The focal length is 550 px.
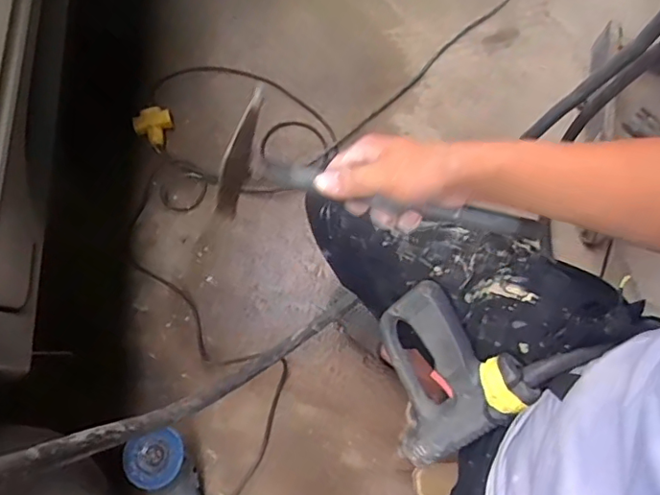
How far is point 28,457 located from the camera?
1.463 feet

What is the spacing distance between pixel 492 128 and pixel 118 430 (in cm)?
98.7

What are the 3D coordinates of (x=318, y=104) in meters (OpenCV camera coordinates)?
(-0.025, -0.336, 1.278)

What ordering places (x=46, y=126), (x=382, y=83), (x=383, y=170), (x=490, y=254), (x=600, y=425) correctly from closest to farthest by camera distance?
1. (x=600, y=425)
2. (x=383, y=170)
3. (x=490, y=254)
4. (x=46, y=126)
5. (x=382, y=83)

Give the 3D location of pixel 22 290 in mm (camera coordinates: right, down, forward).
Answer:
(-374, 51, 669)

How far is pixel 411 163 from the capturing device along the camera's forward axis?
46.0cm

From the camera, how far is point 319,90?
129.0 centimetres

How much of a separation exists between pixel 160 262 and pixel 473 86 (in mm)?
765

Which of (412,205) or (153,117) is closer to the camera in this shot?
(412,205)

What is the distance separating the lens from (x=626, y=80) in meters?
0.77

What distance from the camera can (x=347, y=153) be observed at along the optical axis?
48.4cm

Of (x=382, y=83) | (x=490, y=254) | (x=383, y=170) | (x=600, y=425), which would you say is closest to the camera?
(x=600, y=425)

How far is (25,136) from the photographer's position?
717 millimetres

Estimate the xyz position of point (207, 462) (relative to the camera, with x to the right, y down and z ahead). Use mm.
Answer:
(-218, 383, 988)

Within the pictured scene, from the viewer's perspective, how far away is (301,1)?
1.36 m

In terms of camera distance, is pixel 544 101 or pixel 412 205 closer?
pixel 412 205

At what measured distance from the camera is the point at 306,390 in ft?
3.36

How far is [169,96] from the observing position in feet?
4.17

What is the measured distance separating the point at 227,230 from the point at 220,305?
15.8cm

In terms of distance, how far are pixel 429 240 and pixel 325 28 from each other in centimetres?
86.3

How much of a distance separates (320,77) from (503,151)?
929 millimetres

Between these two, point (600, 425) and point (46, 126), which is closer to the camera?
point (600, 425)

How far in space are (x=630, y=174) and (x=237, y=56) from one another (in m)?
1.07
